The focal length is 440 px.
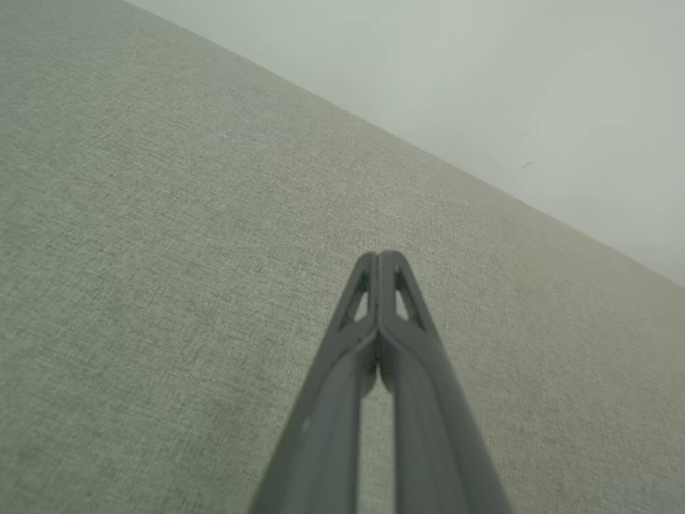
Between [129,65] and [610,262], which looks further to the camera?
[610,262]

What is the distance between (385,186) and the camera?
1.078ft

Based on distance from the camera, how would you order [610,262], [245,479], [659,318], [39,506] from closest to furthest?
[39,506] < [245,479] < [659,318] < [610,262]

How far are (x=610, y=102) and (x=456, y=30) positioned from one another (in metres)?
0.240

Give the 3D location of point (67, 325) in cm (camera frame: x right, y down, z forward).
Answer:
(-10.3, 2.6, 16.6)

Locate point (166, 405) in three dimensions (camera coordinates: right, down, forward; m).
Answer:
(-0.065, 0.055, 0.161)

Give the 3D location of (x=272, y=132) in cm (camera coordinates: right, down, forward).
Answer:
(-5.1, -9.2, 32.0)

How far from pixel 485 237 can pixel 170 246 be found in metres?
0.236

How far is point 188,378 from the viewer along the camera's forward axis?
6.70 inches

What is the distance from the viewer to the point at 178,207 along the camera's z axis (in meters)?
0.226

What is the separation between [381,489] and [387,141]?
0.318 metres

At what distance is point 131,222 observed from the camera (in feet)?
0.681

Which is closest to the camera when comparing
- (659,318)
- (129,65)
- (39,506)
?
(39,506)

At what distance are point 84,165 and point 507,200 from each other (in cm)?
37.1

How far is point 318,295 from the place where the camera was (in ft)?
0.723

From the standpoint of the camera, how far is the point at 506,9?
52.1 cm

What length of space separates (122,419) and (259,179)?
0.157 m

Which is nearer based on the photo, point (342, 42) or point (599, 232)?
point (342, 42)

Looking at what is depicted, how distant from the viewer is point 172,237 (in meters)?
0.211

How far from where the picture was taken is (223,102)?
32.6 cm

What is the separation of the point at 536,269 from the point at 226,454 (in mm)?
272

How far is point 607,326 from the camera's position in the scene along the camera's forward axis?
31.6 centimetres

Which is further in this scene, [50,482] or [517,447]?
[517,447]
